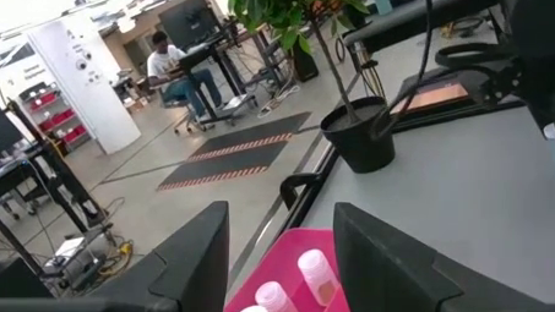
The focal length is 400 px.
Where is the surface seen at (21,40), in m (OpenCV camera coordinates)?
(-3.071, -1.381, 4.470)

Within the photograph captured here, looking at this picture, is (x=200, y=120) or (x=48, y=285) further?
(x=200, y=120)

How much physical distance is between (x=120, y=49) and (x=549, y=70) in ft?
18.286

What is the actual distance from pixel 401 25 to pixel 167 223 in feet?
8.021

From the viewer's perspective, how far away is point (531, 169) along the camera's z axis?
20.35 inches

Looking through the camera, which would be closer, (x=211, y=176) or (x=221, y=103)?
(x=211, y=176)

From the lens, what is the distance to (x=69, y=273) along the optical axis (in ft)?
9.106

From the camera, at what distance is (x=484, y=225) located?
0.472 meters

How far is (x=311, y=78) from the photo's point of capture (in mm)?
4584

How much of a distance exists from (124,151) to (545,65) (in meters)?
5.362

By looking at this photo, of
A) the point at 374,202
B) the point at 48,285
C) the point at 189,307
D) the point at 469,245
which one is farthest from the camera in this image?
the point at 48,285

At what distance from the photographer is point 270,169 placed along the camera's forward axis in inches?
116.67

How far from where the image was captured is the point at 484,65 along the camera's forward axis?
41.9 centimetres

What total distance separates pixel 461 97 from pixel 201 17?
3.621 meters

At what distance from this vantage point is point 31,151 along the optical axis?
286.5 centimetres

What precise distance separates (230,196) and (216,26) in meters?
2.010

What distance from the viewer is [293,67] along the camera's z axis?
450.2cm

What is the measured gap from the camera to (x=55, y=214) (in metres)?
3.705

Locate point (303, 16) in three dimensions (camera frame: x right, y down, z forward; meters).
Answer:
(0.036, -0.202, 0.575)

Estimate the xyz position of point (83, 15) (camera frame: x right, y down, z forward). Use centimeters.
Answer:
(-247.9, -180.3, 484.1)

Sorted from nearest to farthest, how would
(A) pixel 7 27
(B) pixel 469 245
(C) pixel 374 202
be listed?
1. (B) pixel 469 245
2. (C) pixel 374 202
3. (A) pixel 7 27

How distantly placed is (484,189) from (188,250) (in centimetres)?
53.0

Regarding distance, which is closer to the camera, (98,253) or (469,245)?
(469,245)
